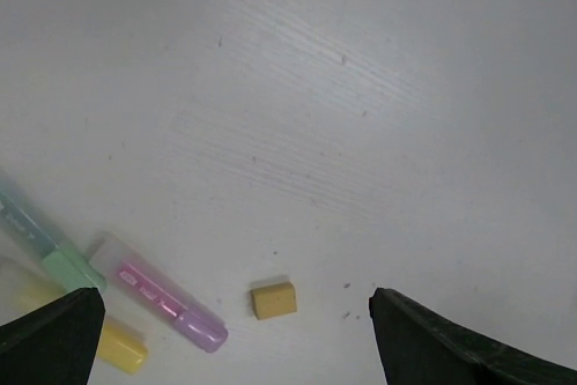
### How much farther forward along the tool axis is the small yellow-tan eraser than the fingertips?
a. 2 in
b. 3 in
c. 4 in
c

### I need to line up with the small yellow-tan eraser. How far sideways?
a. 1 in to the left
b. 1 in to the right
b

